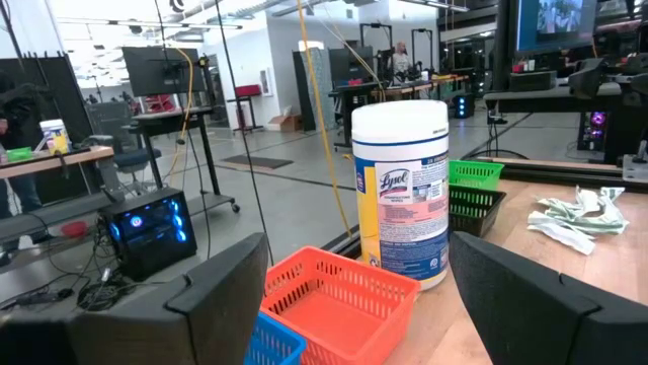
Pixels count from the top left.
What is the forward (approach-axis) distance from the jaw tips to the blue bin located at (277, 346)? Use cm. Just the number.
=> 11.2
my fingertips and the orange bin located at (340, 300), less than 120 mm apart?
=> No.
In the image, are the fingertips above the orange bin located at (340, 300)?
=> Yes.
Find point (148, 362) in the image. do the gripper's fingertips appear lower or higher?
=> Higher.
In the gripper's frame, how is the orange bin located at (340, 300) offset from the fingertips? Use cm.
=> right: 0.5, down: 19.8, forward: 21.4
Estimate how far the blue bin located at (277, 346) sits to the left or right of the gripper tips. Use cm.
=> left: 5.1
